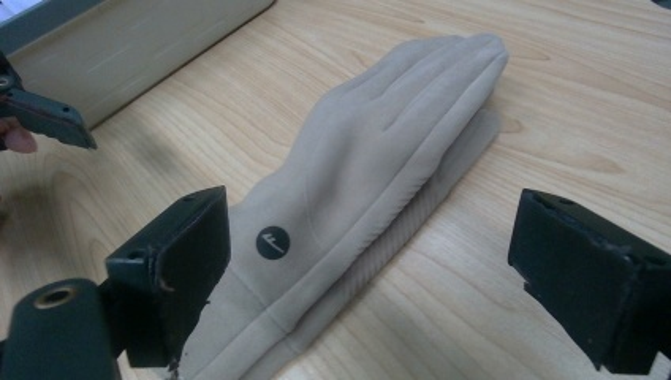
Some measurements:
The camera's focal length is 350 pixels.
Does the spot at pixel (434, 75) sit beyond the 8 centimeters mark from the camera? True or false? True.
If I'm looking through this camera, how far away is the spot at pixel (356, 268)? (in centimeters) Estimated at 16.7 centimeters.
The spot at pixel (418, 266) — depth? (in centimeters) Roughly 16.5 centimeters from the viewpoint.
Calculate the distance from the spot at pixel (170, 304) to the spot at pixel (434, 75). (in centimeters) The distance is about 16.7 centimeters.
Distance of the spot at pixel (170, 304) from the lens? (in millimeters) It's about 67 millimeters away.
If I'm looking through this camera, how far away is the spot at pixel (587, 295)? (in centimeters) Close to 7.0 centimeters.
